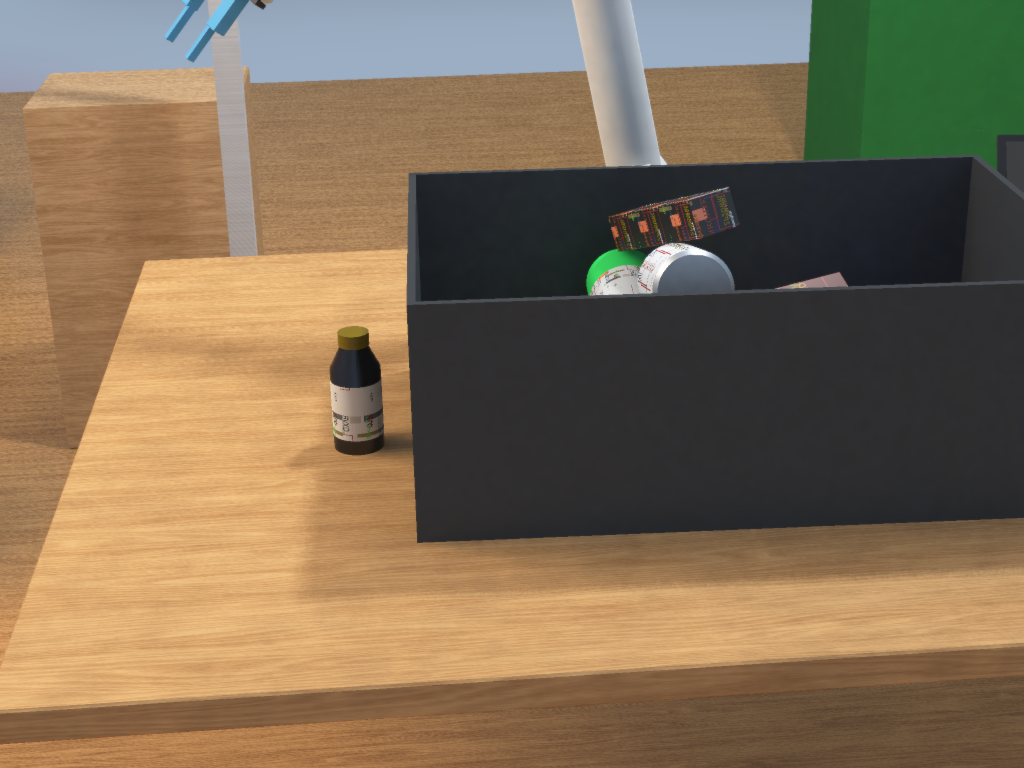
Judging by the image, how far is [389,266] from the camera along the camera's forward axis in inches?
83.50

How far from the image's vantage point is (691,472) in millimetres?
1420

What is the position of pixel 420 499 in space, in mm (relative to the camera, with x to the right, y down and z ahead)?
(-79, 99, 1416)

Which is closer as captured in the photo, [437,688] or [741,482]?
[437,688]

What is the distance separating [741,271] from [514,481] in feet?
1.563

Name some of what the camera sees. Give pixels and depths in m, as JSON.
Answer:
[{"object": "bottle", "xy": [356, 394], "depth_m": 1.573}]

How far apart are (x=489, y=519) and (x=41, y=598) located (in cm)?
37.9

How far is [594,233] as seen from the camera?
1743 millimetres

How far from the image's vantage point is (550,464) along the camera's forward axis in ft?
4.625

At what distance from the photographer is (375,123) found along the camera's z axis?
539.1 centimetres

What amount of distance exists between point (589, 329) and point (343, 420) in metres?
0.328

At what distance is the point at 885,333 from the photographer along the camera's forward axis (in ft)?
4.525

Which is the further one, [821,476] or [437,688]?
[821,476]

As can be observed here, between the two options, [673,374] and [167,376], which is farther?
[167,376]

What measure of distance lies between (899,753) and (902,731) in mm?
52

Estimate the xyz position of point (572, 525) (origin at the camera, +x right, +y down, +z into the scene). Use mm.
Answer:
(53, 123, 1434)

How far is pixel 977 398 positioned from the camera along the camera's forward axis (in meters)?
1.407

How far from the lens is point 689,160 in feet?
16.087
